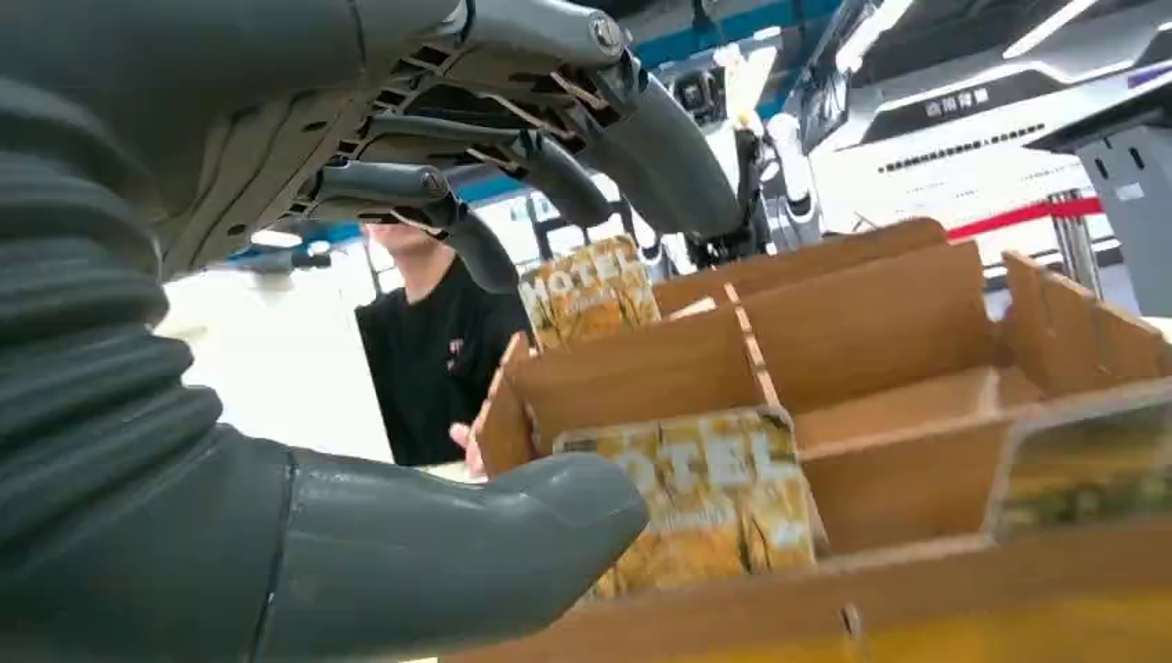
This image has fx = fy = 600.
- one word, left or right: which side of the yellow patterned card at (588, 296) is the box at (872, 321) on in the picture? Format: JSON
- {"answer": "right"}
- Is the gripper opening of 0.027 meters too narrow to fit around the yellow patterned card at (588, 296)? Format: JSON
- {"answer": true}
